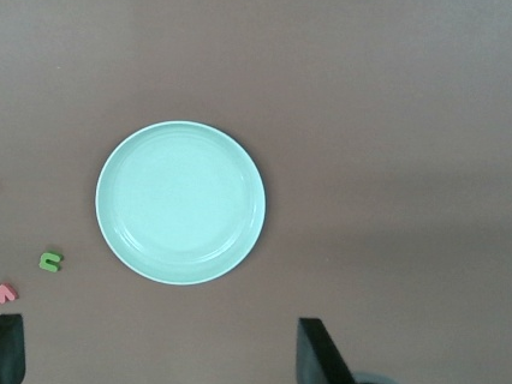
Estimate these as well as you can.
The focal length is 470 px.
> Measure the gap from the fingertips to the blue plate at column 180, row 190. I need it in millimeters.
about 399 mm
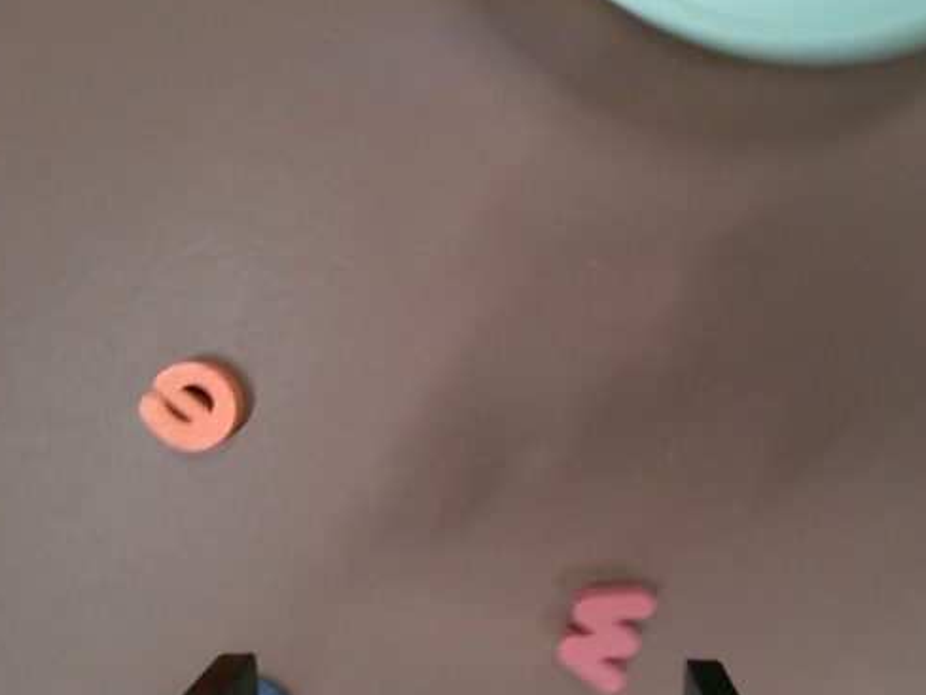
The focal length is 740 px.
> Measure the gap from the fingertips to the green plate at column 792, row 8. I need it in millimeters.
about 186 mm
